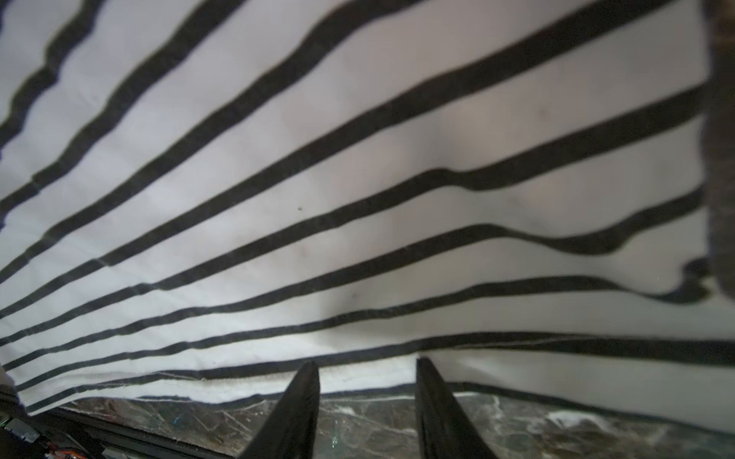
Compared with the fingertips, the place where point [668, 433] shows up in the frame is lower.
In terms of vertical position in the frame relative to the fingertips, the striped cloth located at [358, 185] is further up.
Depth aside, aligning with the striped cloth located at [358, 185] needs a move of 0.3 cm left and 6.6 cm up.
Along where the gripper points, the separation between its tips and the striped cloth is 0.6 cm.
